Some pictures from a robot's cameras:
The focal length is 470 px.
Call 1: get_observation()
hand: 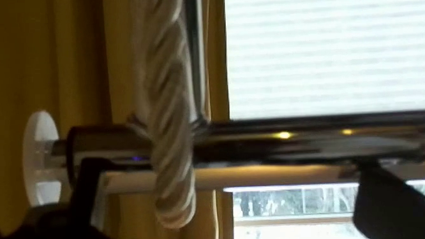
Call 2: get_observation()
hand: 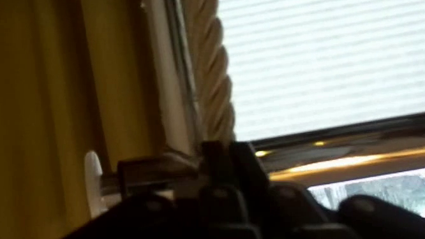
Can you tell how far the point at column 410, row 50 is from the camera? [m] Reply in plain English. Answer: Depth: 1.135 m.
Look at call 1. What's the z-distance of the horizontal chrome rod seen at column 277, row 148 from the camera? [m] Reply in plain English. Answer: 0.141 m.
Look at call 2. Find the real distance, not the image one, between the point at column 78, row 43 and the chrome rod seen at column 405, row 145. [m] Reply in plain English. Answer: 0.837 m or so.
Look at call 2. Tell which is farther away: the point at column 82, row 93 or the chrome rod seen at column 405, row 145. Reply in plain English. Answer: The more distant is the point at column 82, row 93.
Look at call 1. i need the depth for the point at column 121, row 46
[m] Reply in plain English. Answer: The depth is 0.841 m.
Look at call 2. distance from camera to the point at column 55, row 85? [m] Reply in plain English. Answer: Looks like 0.928 m.
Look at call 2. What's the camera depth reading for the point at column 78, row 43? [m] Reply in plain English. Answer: I'd estimate 0.943 m.
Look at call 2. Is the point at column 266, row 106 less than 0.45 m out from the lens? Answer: no
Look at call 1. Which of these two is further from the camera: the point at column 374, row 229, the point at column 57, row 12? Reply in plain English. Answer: I'd go with the point at column 57, row 12.
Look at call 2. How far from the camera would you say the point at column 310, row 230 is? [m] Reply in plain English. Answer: Roughly 0.107 m from the viewpoint.
